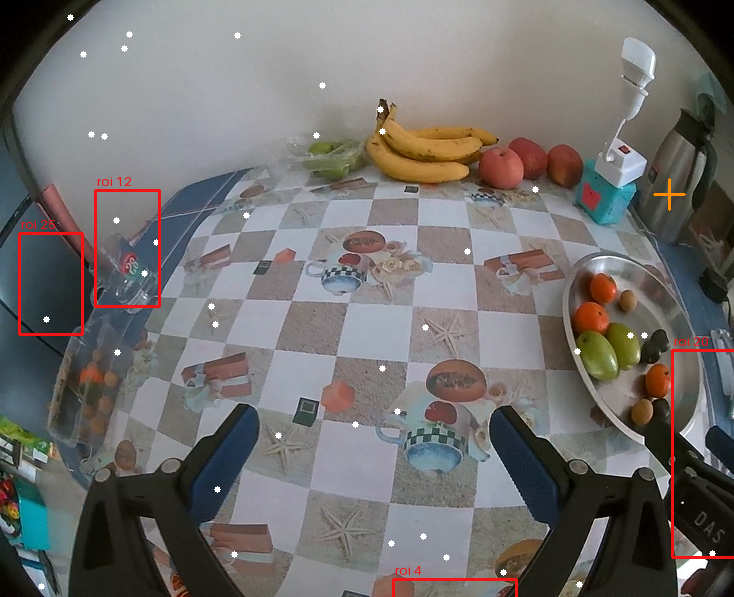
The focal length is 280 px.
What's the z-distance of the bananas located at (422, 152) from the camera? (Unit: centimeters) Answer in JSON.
{"estimate_cm": 35.6}

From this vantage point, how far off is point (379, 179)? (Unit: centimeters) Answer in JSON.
{"estimate_cm": 41.5}

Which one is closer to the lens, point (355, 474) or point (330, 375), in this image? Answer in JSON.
{"estimate": "point (355, 474)"}

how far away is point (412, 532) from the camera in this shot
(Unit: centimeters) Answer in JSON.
{"estimate_cm": 16.9}

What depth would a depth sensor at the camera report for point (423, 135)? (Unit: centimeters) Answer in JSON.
{"estimate_cm": 37.2}

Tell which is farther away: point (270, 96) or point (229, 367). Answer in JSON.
{"estimate": "point (270, 96)"}

